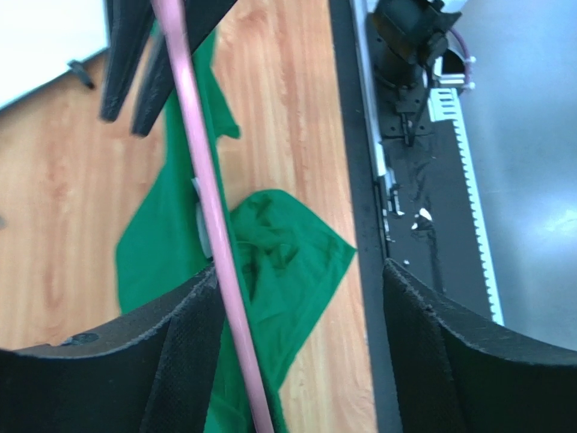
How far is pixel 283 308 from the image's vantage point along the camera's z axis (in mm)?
454

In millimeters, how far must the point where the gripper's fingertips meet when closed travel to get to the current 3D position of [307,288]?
321

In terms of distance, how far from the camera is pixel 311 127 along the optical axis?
52.6 centimetres

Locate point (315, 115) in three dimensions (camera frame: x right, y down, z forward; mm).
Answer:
(38, -137, 531)

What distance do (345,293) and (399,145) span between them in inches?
8.32

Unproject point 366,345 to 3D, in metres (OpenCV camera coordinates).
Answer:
(0.092, 0.152, 0.453)

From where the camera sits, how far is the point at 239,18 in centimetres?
57.1

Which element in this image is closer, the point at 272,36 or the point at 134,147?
the point at 134,147

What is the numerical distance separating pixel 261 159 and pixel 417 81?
239mm

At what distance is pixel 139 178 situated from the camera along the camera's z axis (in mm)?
502

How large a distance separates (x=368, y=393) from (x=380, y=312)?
92 mm

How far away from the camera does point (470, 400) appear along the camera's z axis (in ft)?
0.22

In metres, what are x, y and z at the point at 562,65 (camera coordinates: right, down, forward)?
(0.409, -0.225, 0.559)

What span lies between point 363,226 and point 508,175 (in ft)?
0.69

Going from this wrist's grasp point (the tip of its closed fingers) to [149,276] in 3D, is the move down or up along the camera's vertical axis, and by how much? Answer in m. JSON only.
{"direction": "down", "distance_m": 0.045}

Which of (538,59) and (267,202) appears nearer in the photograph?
(267,202)

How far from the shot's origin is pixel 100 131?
519 mm

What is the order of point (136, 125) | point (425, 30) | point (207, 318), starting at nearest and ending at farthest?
point (207, 318) → point (136, 125) → point (425, 30)

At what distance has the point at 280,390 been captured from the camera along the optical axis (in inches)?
17.25

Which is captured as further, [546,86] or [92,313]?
[546,86]

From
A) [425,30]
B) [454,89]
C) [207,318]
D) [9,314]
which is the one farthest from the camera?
[454,89]

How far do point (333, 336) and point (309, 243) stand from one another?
112 mm

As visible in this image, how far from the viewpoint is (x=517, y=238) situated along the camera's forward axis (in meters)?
0.48

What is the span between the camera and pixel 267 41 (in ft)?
1.84

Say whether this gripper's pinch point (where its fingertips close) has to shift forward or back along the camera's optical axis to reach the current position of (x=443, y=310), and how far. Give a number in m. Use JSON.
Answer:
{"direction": "back", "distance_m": 0.054}

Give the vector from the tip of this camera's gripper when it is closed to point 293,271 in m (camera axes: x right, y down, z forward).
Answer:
(0.000, 0.044, 0.308)

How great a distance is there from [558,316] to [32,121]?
71.2 centimetres
